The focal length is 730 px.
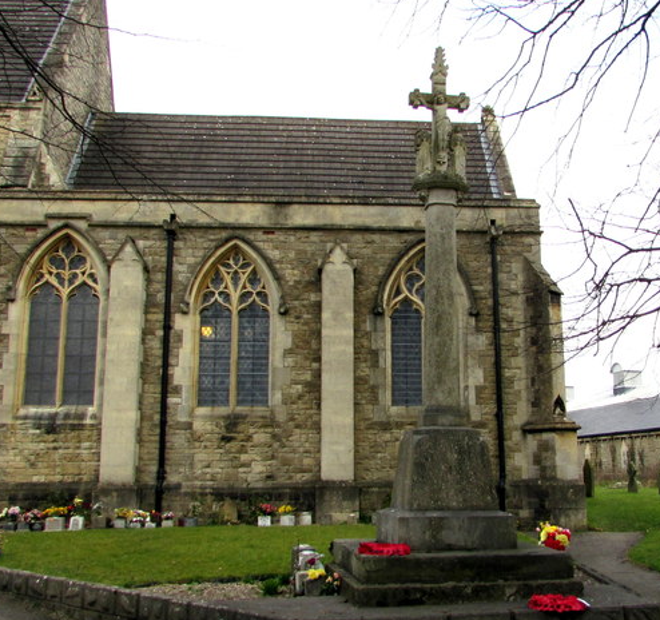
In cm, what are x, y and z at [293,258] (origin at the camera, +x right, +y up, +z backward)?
(-79, 110, -1580)

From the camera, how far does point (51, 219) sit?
15.6 meters

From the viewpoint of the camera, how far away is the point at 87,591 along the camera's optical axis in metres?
7.28

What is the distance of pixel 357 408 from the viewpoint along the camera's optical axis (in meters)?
15.1

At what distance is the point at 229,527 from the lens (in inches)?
523

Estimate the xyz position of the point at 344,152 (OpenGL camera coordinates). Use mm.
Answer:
(376, 4144, -19439)

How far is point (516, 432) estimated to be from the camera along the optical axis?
15.1 meters

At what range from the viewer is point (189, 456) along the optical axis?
1478 cm

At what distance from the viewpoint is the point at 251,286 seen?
627 inches

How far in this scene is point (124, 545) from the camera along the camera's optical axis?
35.6ft

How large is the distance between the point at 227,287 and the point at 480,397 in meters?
5.87

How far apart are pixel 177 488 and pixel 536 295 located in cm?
838

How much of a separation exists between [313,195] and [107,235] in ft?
15.4

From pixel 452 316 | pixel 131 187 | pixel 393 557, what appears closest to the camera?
pixel 393 557

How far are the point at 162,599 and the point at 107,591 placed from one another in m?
0.91

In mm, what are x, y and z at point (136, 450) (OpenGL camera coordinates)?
(-3849, -2815, -14590)

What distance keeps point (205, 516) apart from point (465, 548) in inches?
339

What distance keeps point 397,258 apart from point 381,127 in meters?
6.42

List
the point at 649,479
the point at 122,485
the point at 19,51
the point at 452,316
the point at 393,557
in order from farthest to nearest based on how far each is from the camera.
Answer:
the point at 649,479 > the point at 122,485 > the point at 452,316 > the point at 393,557 > the point at 19,51

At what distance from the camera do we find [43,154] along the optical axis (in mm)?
17313

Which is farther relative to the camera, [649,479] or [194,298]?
[649,479]

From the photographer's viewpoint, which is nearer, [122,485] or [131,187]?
[122,485]

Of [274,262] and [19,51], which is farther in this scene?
[274,262]
